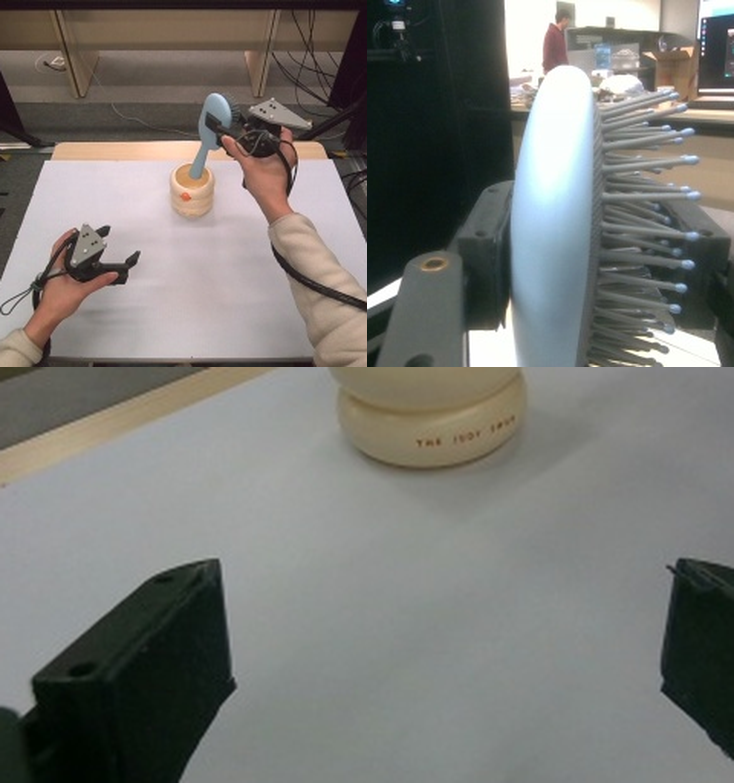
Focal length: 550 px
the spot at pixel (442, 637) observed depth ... 20.7cm
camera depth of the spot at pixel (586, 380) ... 32.9cm
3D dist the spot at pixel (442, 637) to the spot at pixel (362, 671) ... 3.3cm
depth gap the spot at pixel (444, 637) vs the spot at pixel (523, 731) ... 3.0cm
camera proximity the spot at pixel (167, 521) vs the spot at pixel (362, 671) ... The spot at pixel (362, 671)
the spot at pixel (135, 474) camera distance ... 31.6cm
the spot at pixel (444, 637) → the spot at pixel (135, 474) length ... 21.0cm
